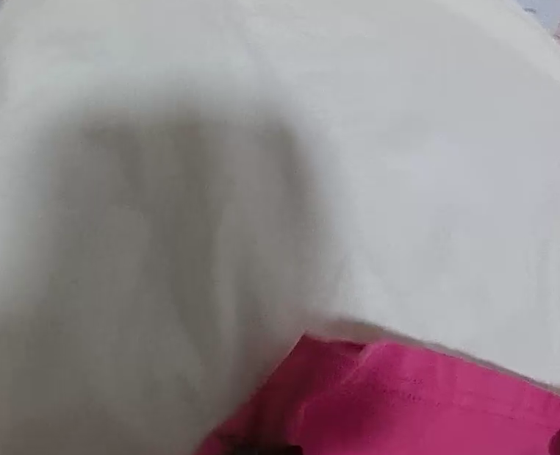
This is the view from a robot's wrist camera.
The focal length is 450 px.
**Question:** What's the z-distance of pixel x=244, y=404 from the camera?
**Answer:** 11.5 cm from the camera.

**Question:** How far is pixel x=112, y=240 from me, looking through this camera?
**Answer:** It's 11.5 cm away.

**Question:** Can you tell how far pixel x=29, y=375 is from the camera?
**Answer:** It's roughly 9.2 cm from the lens.

